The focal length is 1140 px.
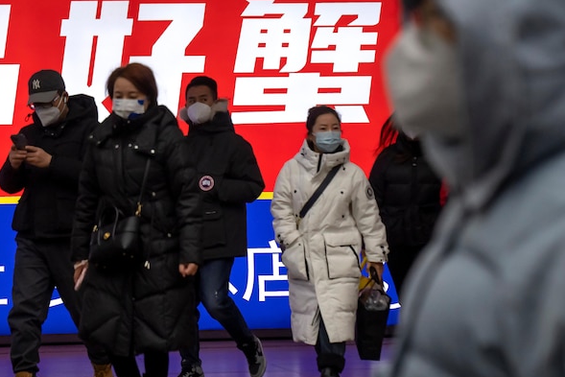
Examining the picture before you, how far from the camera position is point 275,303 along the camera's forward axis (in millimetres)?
9662

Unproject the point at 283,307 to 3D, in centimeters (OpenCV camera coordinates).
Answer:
(1, 101, 966)

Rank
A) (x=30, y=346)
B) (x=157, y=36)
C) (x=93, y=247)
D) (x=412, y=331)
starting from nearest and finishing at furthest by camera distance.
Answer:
(x=412, y=331) < (x=93, y=247) < (x=30, y=346) < (x=157, y=36)

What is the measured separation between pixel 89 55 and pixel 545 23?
335 inches

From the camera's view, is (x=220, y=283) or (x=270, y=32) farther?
(x=270, y=32)

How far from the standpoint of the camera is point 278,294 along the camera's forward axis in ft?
31.7

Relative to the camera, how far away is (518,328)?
1.22 m

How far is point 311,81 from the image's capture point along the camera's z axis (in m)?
9.69

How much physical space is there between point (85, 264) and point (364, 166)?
4.51m

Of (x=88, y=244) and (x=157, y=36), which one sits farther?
(x=157, y=36)

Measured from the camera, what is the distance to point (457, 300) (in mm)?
1296

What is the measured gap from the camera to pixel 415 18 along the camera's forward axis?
58.3 inches

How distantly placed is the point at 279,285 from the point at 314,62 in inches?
75.4

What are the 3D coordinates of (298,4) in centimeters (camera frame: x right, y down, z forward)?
(14, -158, 971)

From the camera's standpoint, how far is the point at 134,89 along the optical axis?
5.63 meters

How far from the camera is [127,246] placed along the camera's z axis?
17.4ft

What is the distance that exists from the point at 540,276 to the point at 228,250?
20.3 feet

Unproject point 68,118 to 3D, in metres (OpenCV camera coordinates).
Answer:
(-1.29, -0.42, 6.82)

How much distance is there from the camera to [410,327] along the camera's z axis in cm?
139

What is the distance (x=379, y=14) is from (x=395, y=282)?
10.7 feet

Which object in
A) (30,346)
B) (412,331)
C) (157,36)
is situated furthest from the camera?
(157,36)

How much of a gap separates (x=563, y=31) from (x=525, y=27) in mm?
41

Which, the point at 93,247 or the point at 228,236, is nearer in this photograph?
the point at 93,247
